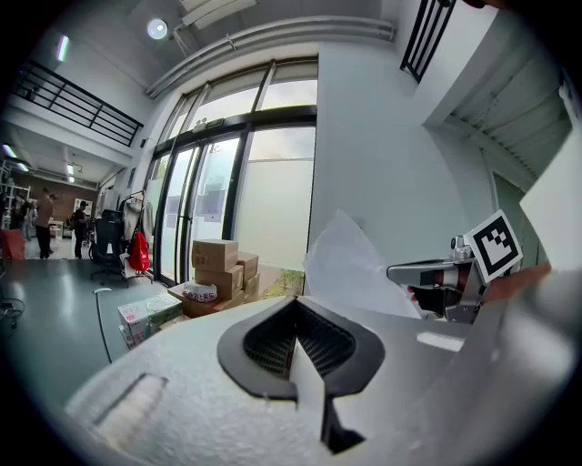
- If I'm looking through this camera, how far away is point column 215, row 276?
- Approximately 743 millimetres
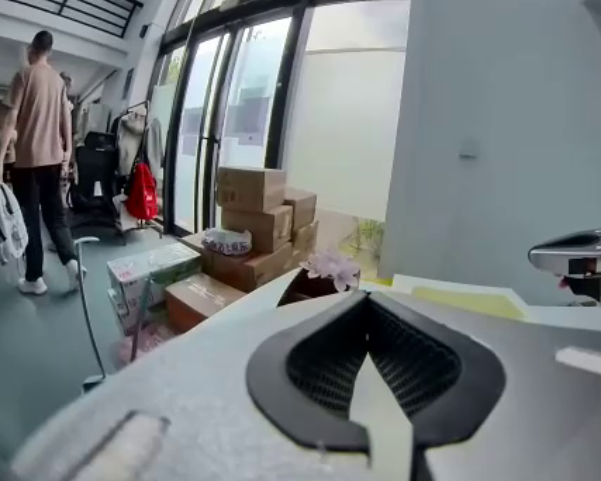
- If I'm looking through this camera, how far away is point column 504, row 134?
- Approximately 604 millimetres
